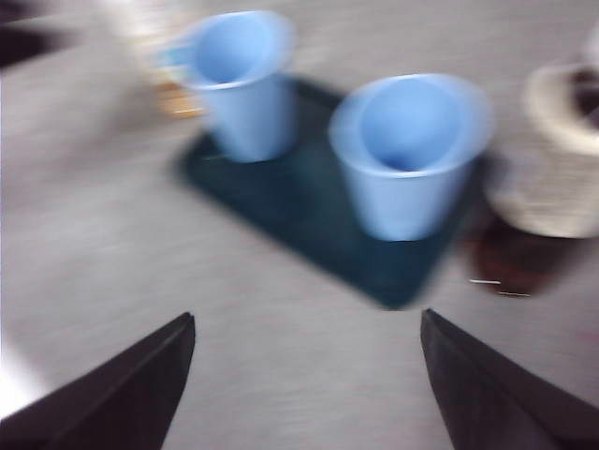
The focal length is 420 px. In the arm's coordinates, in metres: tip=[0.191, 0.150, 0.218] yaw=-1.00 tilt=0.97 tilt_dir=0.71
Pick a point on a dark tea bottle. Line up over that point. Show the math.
Dark tea bottle: pixel (553, 187)
Where the gripper would land: (361, 427)
Error right in the image ~ 0.106 m
Error up in the image ~ 0.084 m
Image right, in the arm's axes = (cos(yaw), sin(yaw)) = (cos(-1.00), sin(-1.00)) = (0.540, -0.841)
Image up, in the arm's axes = (-sin(yaw), cos(yaw)) = (0.841, 0.540)
Move = error right * image right + error up * image up = 0.106 * (0.540, -0.841) + 0.084 * (0.841, 0.540) = (0.128, -0.044) m
Target = tip + move = (0.191, 0.150) + (0.128, -0.044) = (0.319, 0.106) m
Length of the move = sqrt(0.128**2 + (-0.044)**2) = 0.135 m
Lined up already (within 0.02 m)? 0.135 >= 0.02, so no
